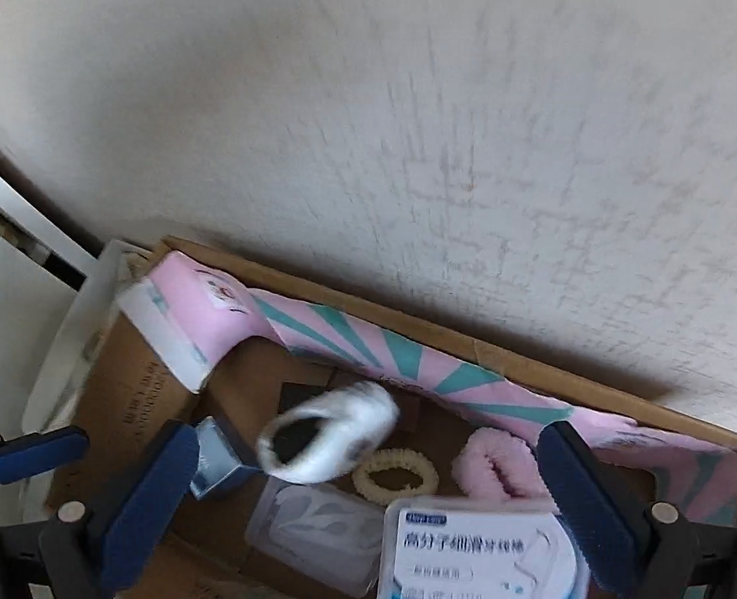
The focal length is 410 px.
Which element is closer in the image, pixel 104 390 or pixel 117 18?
pixel 117 18

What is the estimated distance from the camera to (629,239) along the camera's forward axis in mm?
83

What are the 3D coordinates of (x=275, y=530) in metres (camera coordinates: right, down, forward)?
(-0.055, 0.138, 0.208)

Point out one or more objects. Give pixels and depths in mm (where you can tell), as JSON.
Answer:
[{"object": "shiny blue cube", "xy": [217, 463], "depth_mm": 208}, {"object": "white-and-black ring-shaped band", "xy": [329, 440]}, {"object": "clear plastic case", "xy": [312, 532]}, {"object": "cream scrunchie", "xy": [398, 477]}, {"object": "open cardboard box", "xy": [693, 427]}, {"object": "pink scrunchie", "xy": [496, 463]}]

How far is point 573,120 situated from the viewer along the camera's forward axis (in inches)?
2.53

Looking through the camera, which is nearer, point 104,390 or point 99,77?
point 99,77

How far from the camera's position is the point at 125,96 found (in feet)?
0.343

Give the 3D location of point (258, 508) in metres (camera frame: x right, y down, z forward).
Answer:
(-0.066, 0.127, 0.216)

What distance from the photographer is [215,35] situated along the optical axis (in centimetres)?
7.5

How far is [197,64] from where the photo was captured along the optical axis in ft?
0.280

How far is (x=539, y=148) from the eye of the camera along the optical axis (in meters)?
0.074

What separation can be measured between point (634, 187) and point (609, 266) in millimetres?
30

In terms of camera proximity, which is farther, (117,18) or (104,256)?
(104,256)

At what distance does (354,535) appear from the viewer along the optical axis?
199mm

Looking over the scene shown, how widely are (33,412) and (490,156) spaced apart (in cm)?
38.5

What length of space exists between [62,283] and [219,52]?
13.39 inches

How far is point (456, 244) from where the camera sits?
116 mm

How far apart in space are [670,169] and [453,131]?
47 millimetres
